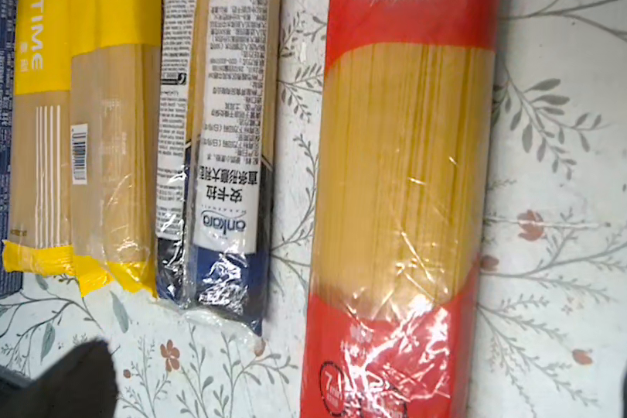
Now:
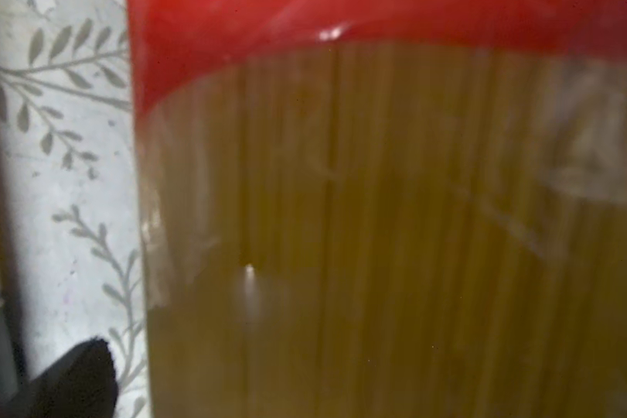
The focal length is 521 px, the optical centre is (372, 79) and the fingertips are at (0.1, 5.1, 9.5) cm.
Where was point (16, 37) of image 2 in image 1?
[292, 71]
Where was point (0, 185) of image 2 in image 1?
[278, 126]
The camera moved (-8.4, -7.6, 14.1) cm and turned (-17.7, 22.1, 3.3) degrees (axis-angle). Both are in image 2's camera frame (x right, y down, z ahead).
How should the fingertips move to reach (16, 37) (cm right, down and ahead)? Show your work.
In image 1: (292, 71)
Lens distortion: small
With the camera's turn undone = (292, 71) rotated by (17.7, -22.1, -3.3) degrees = (41, -101)
Parallax in y = -101 - 37 = -138 px
Pixels from centre = -101 - 79 = -180 px
Depth = (focal length * move down - pixels from centre * move ahead) / parallax = (521 * (-7.6) - (-180) * 14.1) / (-138) = (-3959.6 - (-2538)) / (-138) = -1421.6 / (-138) = 10.3 cm
Right of the camera = (x - centre x) * depth / focal length = (16 - 372) * 10.3 / 521 = -7.0 cm
Down from the camera = (y - centre y) * depth / focal length = (37 - 79) * 10.3 / 521 = -0.8 cm
From the fingertips = (right, down, depth) - fingertips = (-7.0, -0.8, 10.3) - (0.1, 5.1, 9.5) = (-7.1, -5.9, 0.8) cm
Between the fingers? no
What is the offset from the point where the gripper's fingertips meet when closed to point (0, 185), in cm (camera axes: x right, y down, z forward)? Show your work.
In image 1: (278, 126)
Lens distortion: small
With the camera's turn undone = (278, 126) rotated by (17.7, -22.1, -3.3) degrees = (35, -32)
Parallax in y = -32 - 185 = -217 px
Pixels from centre = -32 - 79 = -111 px
Depth = (focal length * move down - pixels from centre * move ahead) / parallax = (521 * (-7.6) - (-111) * 14.1) / (-217) = (-3959.6 - (-1565.1)) / (-217) = -2394.5 / (-217) = 11.0 cm
Right of the camera = (x - centre x) * depth / focal length = (0 - 372) * 11.0 / 521 = -7.9 cm
Down from the camera = (y - centre y) * depth / focal length = (185 - 79) * 11.0 / 521 = 2.2 cm
From the fingertips = (right, down, depth) - fingertips = (-7.9, 2.2, 11.0) - (0.1, 5.1, 9.5) = (-8.0, -2.9, 1.5) cm
Between the fingers? no
